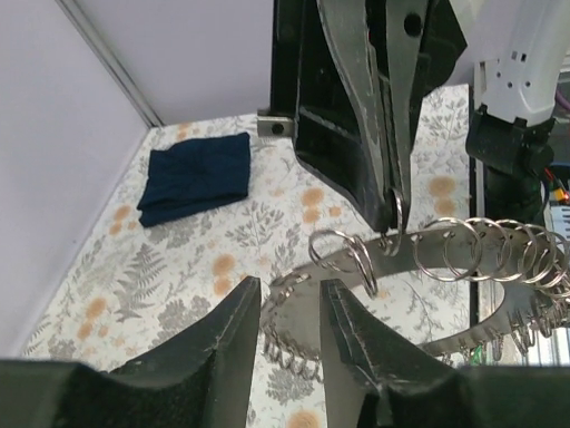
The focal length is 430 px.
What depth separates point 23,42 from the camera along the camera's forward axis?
797mm

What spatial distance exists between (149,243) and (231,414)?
739 millimetres

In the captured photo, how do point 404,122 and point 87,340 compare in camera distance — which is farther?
point 87,340

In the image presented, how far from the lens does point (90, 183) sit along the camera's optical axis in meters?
0.914

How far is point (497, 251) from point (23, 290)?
826 millimetres

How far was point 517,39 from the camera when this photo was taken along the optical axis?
1.432 ft

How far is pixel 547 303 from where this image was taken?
0.160m

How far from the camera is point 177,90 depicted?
3.280ft

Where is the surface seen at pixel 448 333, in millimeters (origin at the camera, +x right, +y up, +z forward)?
(193, -141, 498)

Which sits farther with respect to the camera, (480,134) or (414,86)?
(480,134)

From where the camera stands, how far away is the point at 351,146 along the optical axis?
0.559ft

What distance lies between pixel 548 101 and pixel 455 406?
0.514m

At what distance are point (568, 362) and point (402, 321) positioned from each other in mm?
180

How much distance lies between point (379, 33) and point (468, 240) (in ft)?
0.275

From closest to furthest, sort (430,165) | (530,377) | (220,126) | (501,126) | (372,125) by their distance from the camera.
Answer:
(530,377) → (372,125) → (501,126) → (430,165) → (220,126)

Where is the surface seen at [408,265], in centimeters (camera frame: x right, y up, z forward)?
(4.4, -1.9, 15.4)

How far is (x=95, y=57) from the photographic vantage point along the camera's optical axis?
939 mm

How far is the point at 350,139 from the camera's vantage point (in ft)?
0.554

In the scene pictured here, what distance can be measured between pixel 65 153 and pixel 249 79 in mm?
398

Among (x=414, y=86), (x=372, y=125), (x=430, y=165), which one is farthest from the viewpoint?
(x=430, y=165)

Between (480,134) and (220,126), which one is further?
(220,126)

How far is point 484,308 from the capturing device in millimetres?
503

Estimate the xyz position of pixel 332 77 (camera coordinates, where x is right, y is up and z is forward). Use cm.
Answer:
(2.1, 6.0, 19.3)
